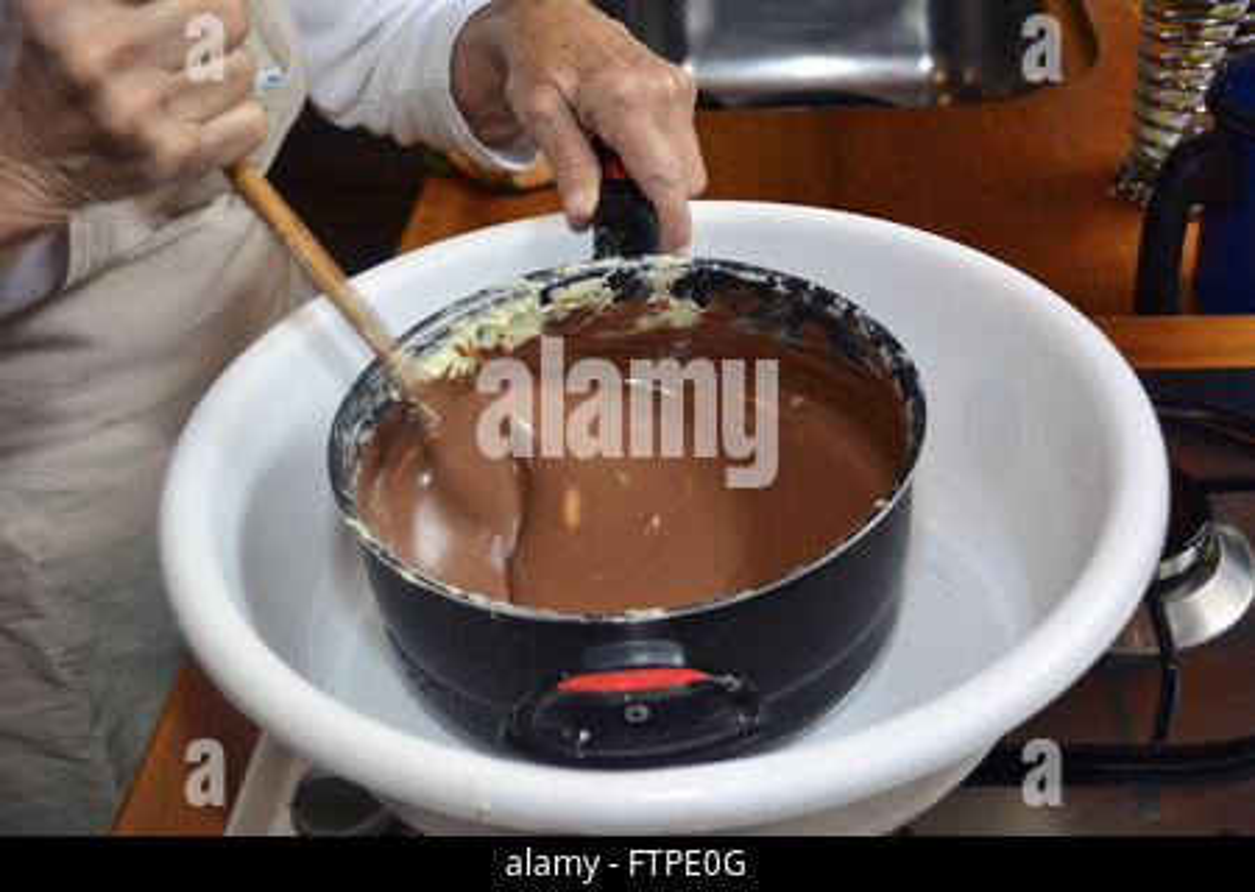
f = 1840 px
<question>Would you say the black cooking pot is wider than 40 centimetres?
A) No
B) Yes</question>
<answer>A)</answer>
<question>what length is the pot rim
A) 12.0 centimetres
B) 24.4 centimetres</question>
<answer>B)</answer>
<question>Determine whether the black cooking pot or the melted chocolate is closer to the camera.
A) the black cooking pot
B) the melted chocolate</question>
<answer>A)</answer>
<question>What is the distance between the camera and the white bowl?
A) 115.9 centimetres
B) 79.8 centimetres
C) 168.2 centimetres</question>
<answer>B)</answer>
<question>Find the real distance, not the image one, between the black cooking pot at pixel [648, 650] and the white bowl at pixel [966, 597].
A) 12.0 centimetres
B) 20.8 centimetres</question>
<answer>B)</answer>
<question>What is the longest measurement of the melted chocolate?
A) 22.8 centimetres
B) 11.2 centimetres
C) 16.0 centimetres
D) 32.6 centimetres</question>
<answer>A)</answer>
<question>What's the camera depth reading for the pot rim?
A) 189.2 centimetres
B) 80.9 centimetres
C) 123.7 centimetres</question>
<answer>B)</answer>
